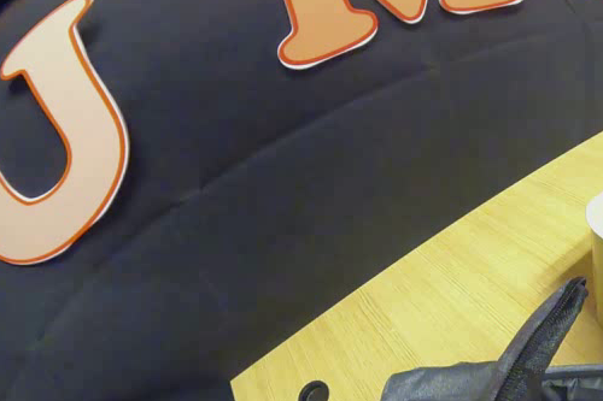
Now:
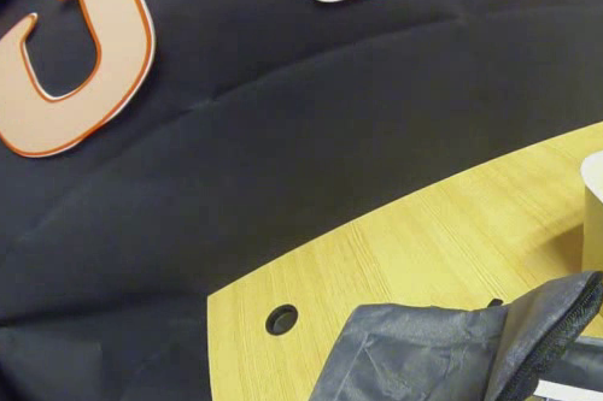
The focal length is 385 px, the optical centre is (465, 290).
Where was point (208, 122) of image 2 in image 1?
[199, 212]
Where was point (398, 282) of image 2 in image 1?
[422, 344]
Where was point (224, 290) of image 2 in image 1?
[246, 374]
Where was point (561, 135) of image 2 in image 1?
[544, 166]
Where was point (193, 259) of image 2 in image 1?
[208, 348]
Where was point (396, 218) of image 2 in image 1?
[403, 277]
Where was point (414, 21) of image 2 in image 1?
[387, 77]
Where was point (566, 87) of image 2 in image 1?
[541, 119]
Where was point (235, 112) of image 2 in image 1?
[226, 198]
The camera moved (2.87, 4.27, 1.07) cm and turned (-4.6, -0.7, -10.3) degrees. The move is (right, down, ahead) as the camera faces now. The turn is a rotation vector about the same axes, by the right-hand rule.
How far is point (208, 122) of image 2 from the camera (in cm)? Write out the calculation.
Same point in image 1: (199, 212)
Lens distortion: too large to triangulate
Estimated depth ≈ 33.4 cm
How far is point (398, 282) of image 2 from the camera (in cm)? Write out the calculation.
Same point in image 1: (422, 344)
Lens distortion: too large to triangulate
Estimated depth ≈ 52.5 cm
